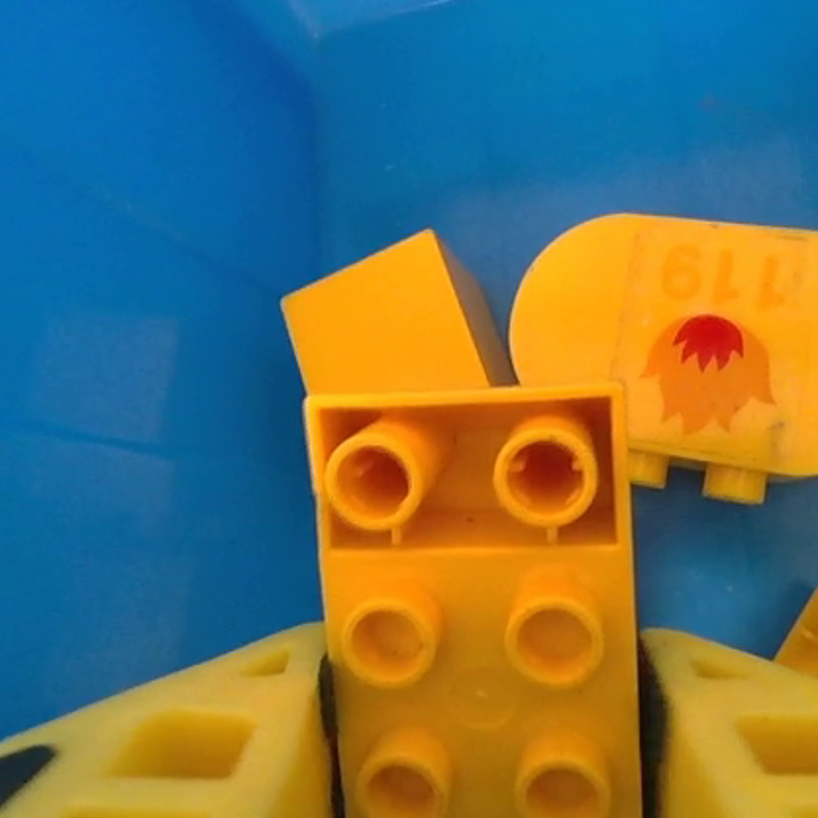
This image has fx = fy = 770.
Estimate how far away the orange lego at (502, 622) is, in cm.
7.8
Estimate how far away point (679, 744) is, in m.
0.071
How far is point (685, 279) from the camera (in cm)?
12.3
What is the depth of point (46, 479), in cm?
9.5
